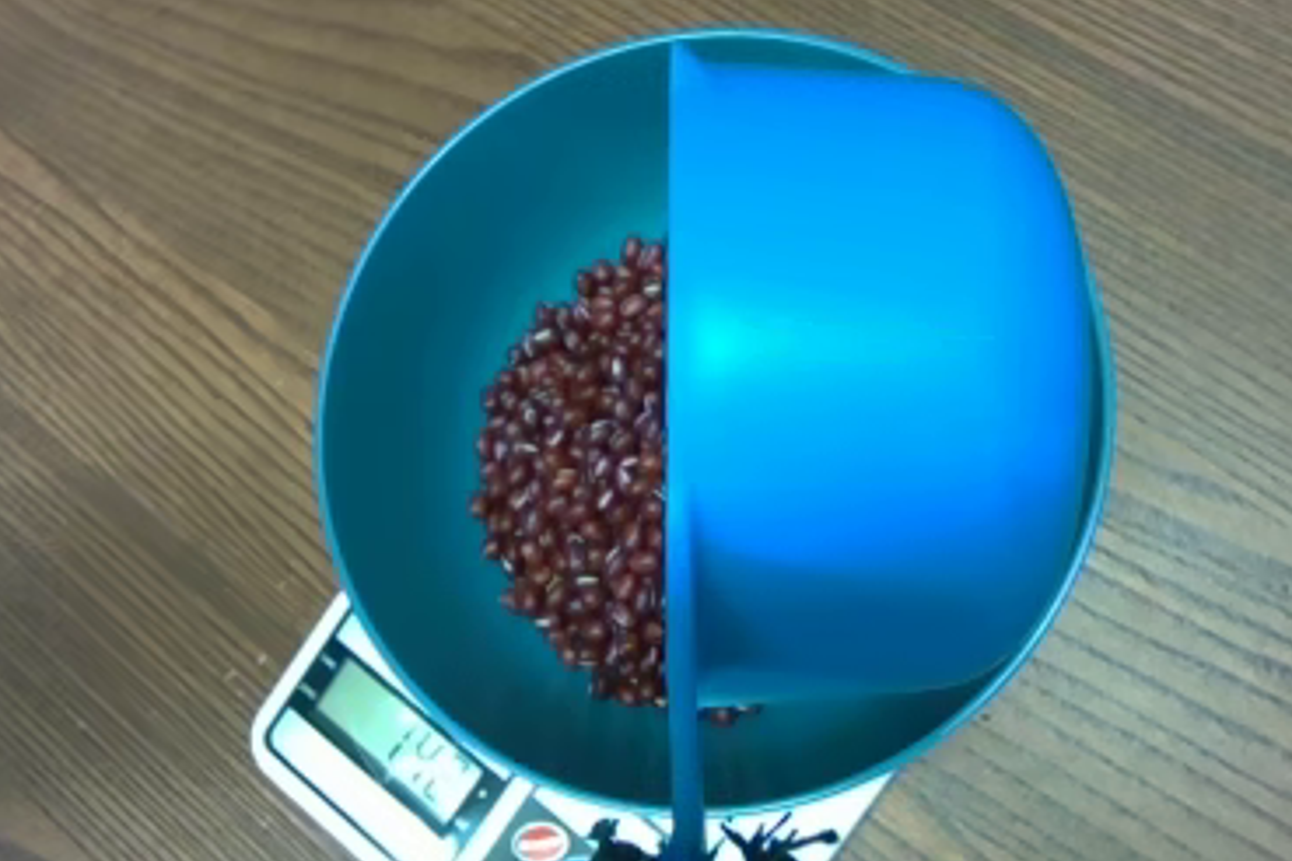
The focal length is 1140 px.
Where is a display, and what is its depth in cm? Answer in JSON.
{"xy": [414, 757], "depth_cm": 31.8}
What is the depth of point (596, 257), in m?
0.300
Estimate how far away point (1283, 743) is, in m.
0.301
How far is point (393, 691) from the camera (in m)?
0.318
